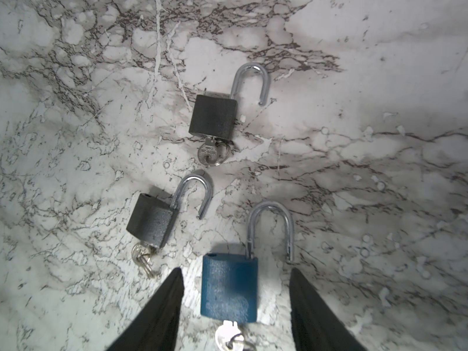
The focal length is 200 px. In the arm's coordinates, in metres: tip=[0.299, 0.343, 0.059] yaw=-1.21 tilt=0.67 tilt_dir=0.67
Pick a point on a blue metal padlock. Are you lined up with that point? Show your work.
Blue metal padlock: at (229, 274)
Spot straight below the gripper: (248, 261)
Error right in the picture ≈ -0.012 m
Error up in the picture ≈ -0.008 m
Picture right, in the arm's axes = (cos(yaw), sin(yaw)) = (cos(-1.21), sin(-1.21)) = (0.353, -0.936)
Picture up, in the arm's axes = (-sin(yaw), cos(yaw)) = (0.936, 0.353)
Move = error right · picture right + error up · picture up = -0.012 · (0.353, -0.936) + (-0.008) · (0.936, 0.353) = (-0.012, 0.008) m
Goal = tip + move = (0.299, 0.343) + (-0.012, 0.008) = (0.287, 0.351) m
Length of the move = √((-0.012)² + 0.008²) = 0.014 m
Lined up (within 0.02 m)? 0.014 < 0.02, so yes
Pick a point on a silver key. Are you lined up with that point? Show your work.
Silver key: at (229, 338)
Spot straight below the gripper: (248, 261)
Error right in the picture ≈ -0.016 m
Error up in the picture ≈ -0.051 m
Picture right, in the arm's axes = (cos(yaw), sin(yaw)) = (cos(-1.21), sin(-1.21)) = (0.353, -0.936)
Picture up, in the arm's axes = (-sin(yaw), cos(yaw)) = (0.936, 0.353)
Move = error right · picture right + error up · picture up = -0.016 · (0.353, -0.936) + (-0.051) · (0.936, 0.353) = (-0.053, -0.003) m
Goal = tip + move = (0.299, 0.343) + (-0.053, -0.003) = (0.246, 0.340) m
Length of the move = √((-0.053)² + (-0.003)²) = 0.053 m
Lined up (within 0.02 m)? 0.053 ≥ 0.02, so no
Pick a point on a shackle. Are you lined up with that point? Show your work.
Shackle: at (266, 205)
Spot straight below the gripper: (248, 261)
Error right in the picture ≈ 0.012 m
Error up in the picture ≈ 0.033 m
Picture right, in the arm's axes = (cos(yaw), sin(yaw)) = (cos(-1.21), sin(-1.21)) = (0.353, -0.936)
Picture up, in the arm's axes = (-sin(yaw), cos(yaw)) = (0.936, 0.353)
Move = error right · picture right + error up · picture up = 0.012 · (0.353, -0.936) + 0.033 · (0.936, 0.353) = (0.035, 0.000) m
Goal = tip + move = (0.299, 0.343) + (0.035, 0.000) = (0.334, 0.343) m
Length of the move = √(0.035² + 0.000²) = 0.035 m
Lined up (within 0.02 m)? 0.035 ≥ 0.02, so no
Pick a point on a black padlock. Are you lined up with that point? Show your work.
Black padlock: at (214, 115)
Spot straight below the gripper: (248, 261)
Error right in the picture ≈ -0.023 m
Error up in the picture ≈ 0.093 m
Picture right, in the arm's axes = (cos(yaw), sin(yaw)) = (cos(-1.21), sin(-1.21)) = (0.353, -0.936)
Picture up, in the arm's axes = (-sin(yaw), cos(yaw)) = (0.936, 0.353)
Move = error right · picture right + error up · picture up = -0.023 · (0.353, -0.936) + 0.093 · (0.936, 0.353) = (0.079, 0.054) m
Goal = tip + move = (0.299, 0.343) + (0.079, 0.054) = (0.378, 0.397) m
Length of the move = √(0.079² + 0.054²) = 0.096 m
Lined up (within 0.02 m)? 0.096 ≥ 0.02, so no
